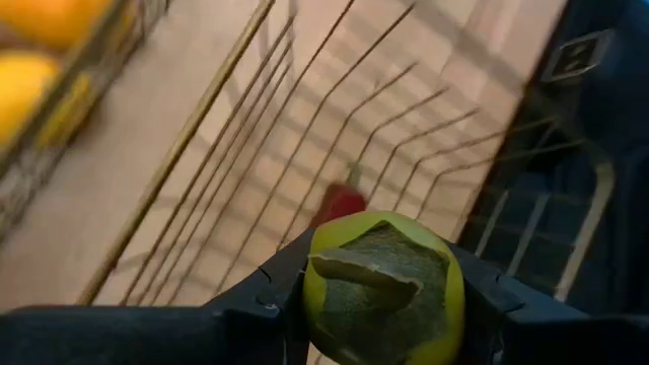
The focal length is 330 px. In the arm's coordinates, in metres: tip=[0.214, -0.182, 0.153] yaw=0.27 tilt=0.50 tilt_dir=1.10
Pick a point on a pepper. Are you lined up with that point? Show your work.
Pepper: pixel (383, 288)
Where the gripper would land: (270, 211)
Gap right in the image ~ -0.014 m (measured parallel to the ground, though from here the point appears right of the landing spot)
Gap up in the image ~ -0.001 m
Image right, in the arm's axes = (cos(yaw), sin(yaw)) = (cos(0.27), sin(0.27)) = (0.964, 0.267)
Image up, in the arm's axes = (-sin(yaw), cos(yaw)) = (-0.267, 0.964)
Move = gap right * image right + gap up * image up = -0.014 * (0.964, 0.267) + (-0.001) * (-0.267, 0.964) = (-0.013, -0.005) m
Goal = tip + move = (0.214, -0.182) + (-0.013, -0.005) = (0.201, -0.187) m
Length of the move = sqrt((-0.013)**2 + (-0.005)**2) = 0.014 m
Lined up (within 0.02 m)? 0.014 < 0.02, so yes
